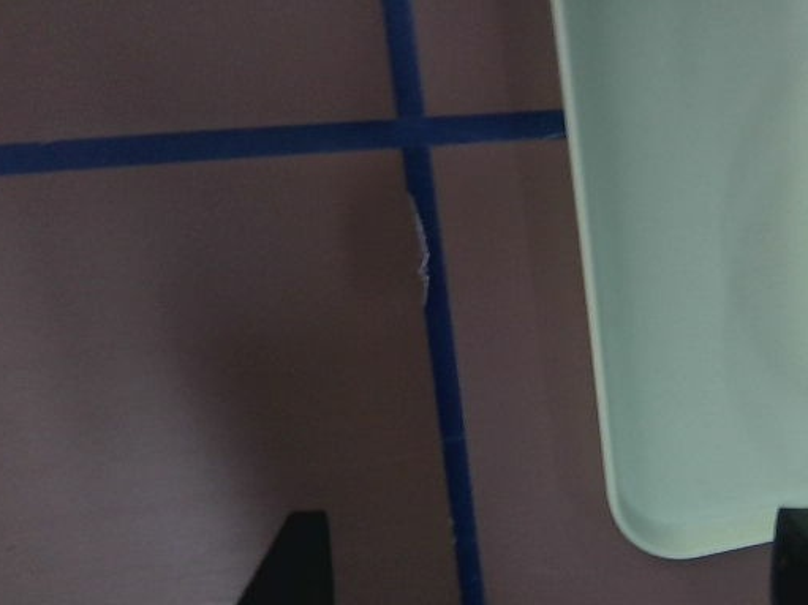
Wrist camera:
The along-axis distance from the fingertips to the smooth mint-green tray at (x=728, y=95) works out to 0.14 metres.
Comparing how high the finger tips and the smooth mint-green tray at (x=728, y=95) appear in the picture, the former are lower.
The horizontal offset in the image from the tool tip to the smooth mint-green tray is 0.07 metres right.
